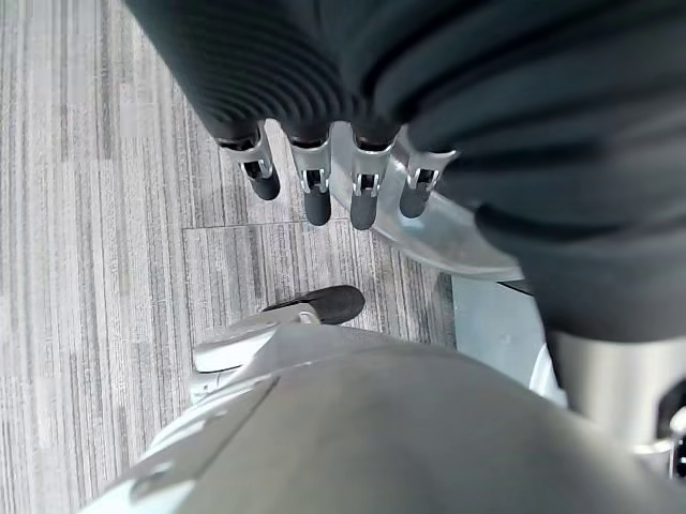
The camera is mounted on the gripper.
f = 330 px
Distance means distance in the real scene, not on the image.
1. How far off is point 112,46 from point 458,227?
67.7 centimeters
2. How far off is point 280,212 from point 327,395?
51.5 centimeters
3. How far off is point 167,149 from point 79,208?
16.7 centimeters
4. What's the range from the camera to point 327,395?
The camera is 9.6 centimeters from point 327,395.
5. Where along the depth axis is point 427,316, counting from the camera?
59.6 centimeters from the camera.
